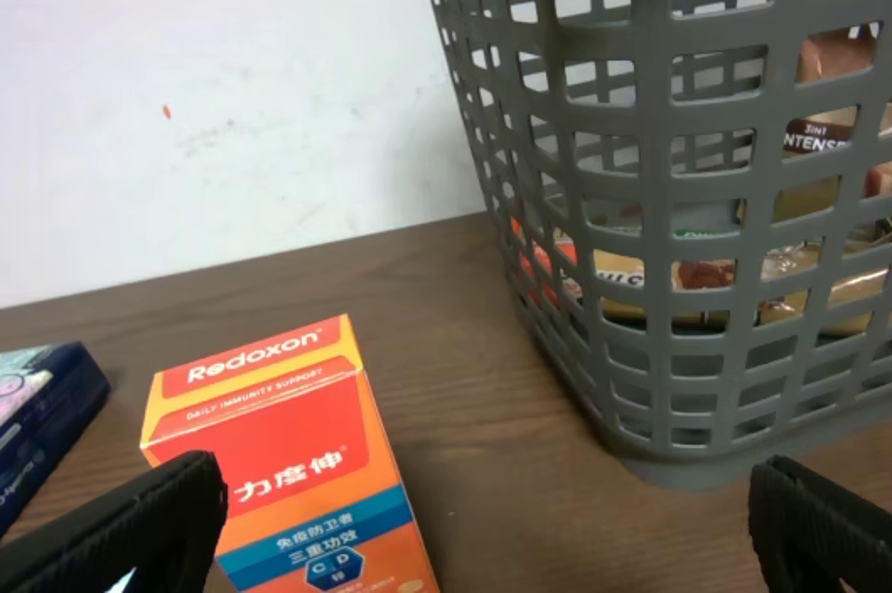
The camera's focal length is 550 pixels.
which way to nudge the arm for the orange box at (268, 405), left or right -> left
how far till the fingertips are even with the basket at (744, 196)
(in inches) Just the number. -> 3.7
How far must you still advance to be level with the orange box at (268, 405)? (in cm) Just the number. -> 6.5
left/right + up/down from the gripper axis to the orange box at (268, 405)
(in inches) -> left: 2.6, down: 1.3
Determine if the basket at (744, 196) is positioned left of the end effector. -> no
